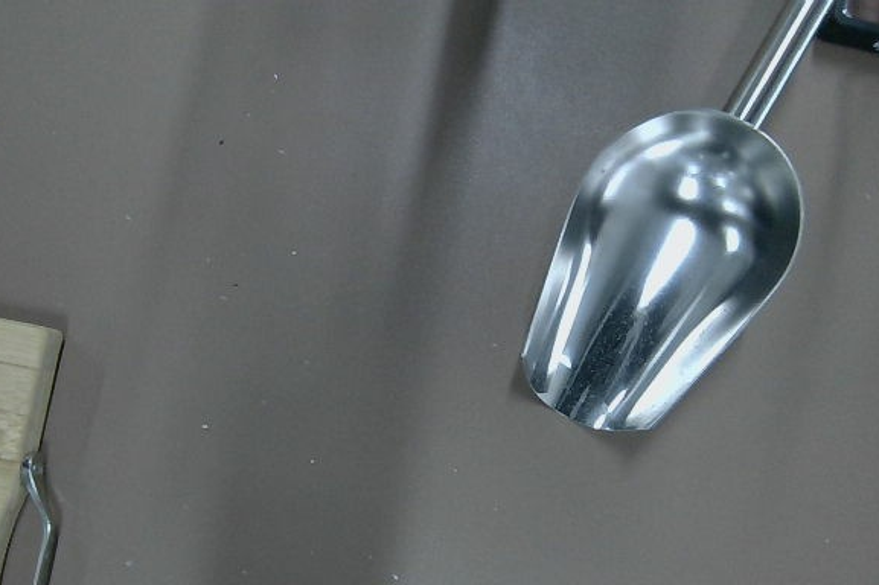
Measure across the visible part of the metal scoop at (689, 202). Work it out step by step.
True size ≈ 9.7 cm
Endpoints: (613, 141), (784, 278)
Size in the image = √((784 − 613)² + (278 − 141)²) = 219 px
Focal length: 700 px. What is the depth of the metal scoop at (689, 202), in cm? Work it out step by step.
Depth = focal length × true size ÷ size in the image = 700 × 9.7 ÷ 219 = 31.0 cm
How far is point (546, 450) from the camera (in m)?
0.34
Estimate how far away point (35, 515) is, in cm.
34.3
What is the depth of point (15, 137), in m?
0.36
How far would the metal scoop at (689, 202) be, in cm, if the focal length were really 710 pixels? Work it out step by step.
Depth = focal length × true size ÷ size in the image = 710 × 9.7 ÷ 219 = 31.4 cm
